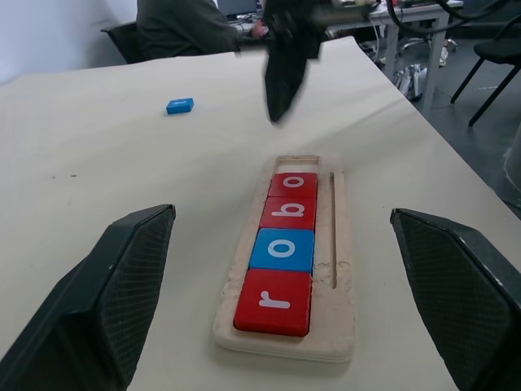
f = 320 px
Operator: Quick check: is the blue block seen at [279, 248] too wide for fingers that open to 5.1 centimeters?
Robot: No.
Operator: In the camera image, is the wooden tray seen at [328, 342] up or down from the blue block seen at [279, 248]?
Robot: down
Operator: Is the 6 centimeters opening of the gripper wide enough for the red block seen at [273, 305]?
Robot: Yes.
